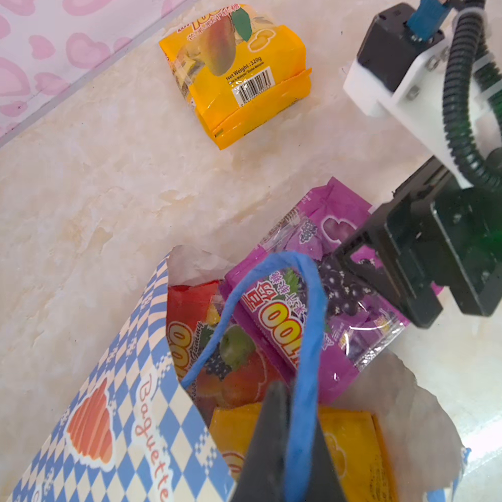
If you start at the purple pouch and move toward the yellow packet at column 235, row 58 in the picture, do you go down or up?
up
State whether the purple pouch lies to the right or left of the yellow packet as seen in the image.
right
Suppose the fingers open to 12 inches. Is the yellow packet too wide to slip between them? Answer yes or no.
no
